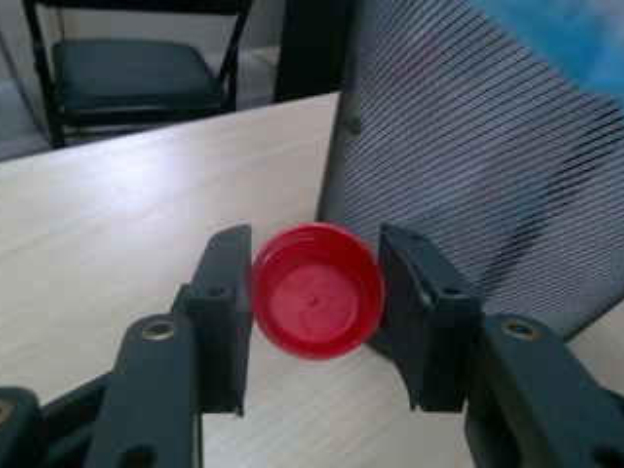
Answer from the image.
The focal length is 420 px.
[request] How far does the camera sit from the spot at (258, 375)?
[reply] 242 mm
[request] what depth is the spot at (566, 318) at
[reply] 226 mm
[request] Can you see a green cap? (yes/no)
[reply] no
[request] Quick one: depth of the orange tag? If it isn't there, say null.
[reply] null
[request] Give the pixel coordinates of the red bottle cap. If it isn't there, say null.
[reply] (314, 289)
